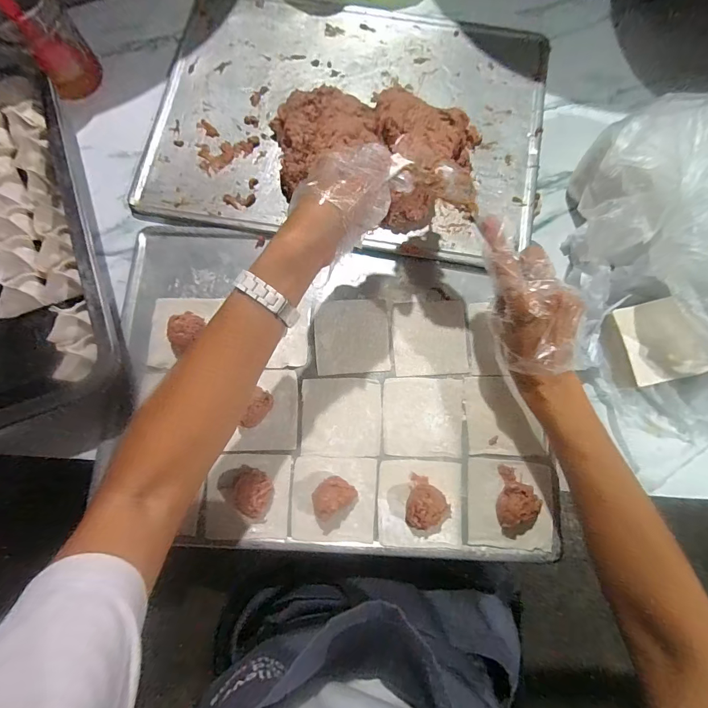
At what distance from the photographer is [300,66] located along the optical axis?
475 mm

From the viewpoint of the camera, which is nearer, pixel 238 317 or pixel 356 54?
pixel 238 317

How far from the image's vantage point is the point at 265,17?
48.8 cm

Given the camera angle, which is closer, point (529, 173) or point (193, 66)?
point (529, 173)

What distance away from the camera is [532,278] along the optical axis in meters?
0.290

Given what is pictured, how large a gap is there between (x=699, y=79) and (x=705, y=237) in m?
0.335

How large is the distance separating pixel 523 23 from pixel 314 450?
1.926 ft

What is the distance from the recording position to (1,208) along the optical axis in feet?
1.335

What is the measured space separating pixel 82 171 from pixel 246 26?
27.1 centimetres

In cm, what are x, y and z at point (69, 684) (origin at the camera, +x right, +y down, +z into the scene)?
(-12.3, 14.4, 16.1)

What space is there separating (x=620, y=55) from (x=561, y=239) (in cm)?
26.8

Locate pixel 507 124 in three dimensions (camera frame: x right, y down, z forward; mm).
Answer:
(186, -272, 444)

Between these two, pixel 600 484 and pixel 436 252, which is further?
pixel 436 252

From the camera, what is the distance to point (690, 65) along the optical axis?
1.477 ft

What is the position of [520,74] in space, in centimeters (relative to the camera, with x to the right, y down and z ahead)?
(20.6, -34.2, 45.8)

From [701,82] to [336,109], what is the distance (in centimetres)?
45.6

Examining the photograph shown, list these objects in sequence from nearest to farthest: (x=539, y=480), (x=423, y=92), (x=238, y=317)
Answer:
1. (x=238, y=317)
2. (x=539, y=480)
3. (x=423, y=92)

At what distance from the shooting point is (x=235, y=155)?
0.451 m

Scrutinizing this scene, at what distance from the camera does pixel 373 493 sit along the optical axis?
35.6cm

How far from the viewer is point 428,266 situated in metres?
0.408

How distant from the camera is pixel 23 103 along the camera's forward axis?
1.434 ft

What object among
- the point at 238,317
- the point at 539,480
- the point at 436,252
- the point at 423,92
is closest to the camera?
the point at 238,317

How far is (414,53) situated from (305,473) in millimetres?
522
